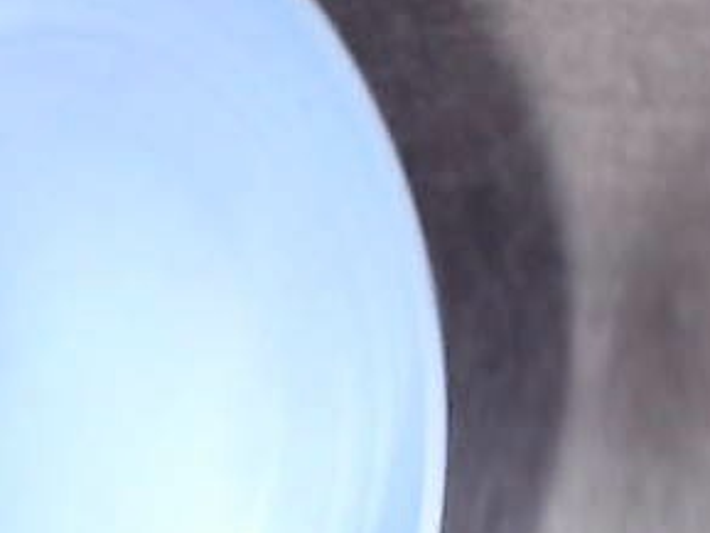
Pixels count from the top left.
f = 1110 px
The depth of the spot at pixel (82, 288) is 221 mm.
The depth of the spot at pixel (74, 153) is 224 mm.
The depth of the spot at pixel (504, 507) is 176 mm.
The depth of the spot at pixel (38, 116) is 229 mm.
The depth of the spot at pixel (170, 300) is 210 mm.
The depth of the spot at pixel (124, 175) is 217 mm.
